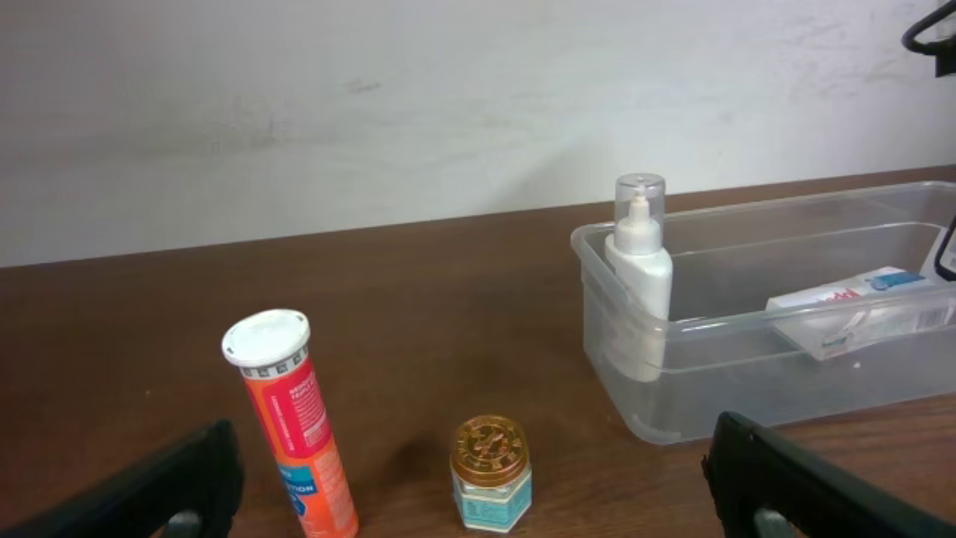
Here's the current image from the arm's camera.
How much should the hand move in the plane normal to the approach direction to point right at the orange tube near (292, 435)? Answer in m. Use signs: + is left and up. (0.081, -0.085)
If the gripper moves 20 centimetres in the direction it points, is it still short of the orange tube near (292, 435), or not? No
